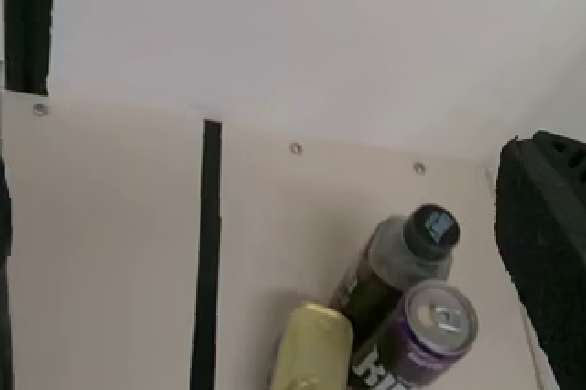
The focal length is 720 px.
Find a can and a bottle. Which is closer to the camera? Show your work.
Can: at (427, 334), depth ≈ 48.5 cm
Bottle: at (407, 251), depth ≈ 53.6 cm
Compare the depths: 48.5 < 53.6
Closer: can
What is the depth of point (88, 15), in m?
0.63
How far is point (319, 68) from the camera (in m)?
0.70
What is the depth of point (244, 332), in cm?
60.8
